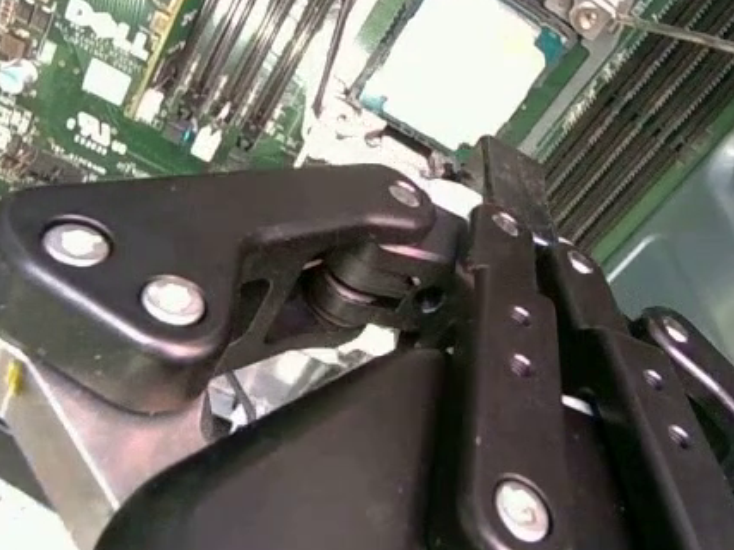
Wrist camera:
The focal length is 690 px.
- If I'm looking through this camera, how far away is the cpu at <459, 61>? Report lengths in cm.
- About 21 cm.
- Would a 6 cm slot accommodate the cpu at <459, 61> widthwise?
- yes
